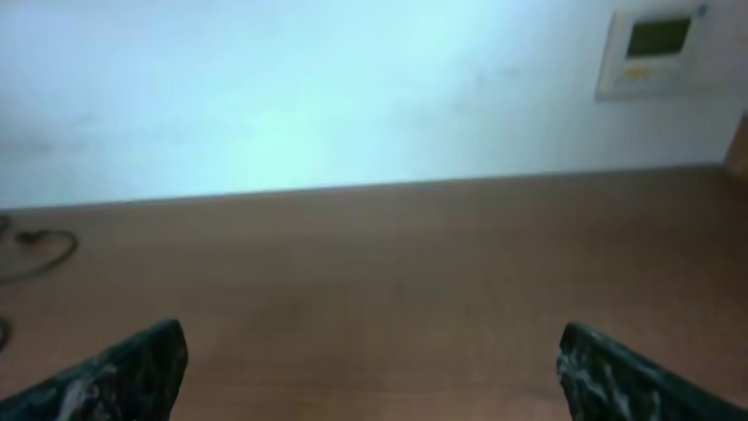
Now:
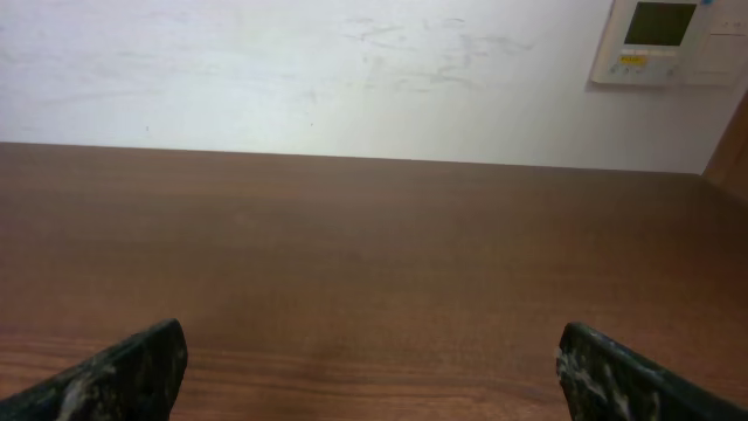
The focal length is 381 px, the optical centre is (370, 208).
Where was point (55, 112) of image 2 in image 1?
[143, 174]
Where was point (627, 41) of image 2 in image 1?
[627, 58]
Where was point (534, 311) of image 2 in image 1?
[549, 318]
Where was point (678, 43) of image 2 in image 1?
[677, 54]
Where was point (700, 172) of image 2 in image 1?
[720, 160]
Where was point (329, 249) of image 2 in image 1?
[378, 276]
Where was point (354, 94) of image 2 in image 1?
[384, 131]
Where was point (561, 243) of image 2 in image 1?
[576, 252]
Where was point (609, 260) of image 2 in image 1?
[618, 265]
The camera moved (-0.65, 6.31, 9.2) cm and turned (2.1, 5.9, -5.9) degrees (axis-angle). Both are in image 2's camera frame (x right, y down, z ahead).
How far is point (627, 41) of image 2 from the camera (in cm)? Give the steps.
Same point in image 1: (627, 58)
Lens distortion: small
With the camera's turn undone = (627, 58) rotated by (-2.1, -5.9, 5.9) degrees = (583, 106)
Disparity in y = 106 − 41 = 65 px
Pixels from centre = 106 − 208 = -102 px
Depth = (focal length × move down − pixels from centre × move ahead) ÷ disparity = (381 × 6.31 − (-102) × 9.2) ÷ 65 = (2404.11 − (-938.4)) ÷ 65 = 3342.51 ÷ 65 = 51.4 cm
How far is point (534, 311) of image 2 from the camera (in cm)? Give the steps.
Same point in image 1: (549, 318)
Lens distortion: small
With the camera's turn undone = (549, 318) rotated by (-2.1, -5.9, 5.9) degrees = (493, 344)
Disparity in x = 493 − 534 = -41 px
Pixels from centre = 493 − 370 = 123 px
Depth = (focal length × move right − pixels from centre × move ahead) ÷ disparity = (381 × (-0.65) − 123 × 9.2) ÷ (-41) = (-247.65 − 1131.6) ÷ (-41) = -1379.25 ÷ (-41) = 33.6 cm
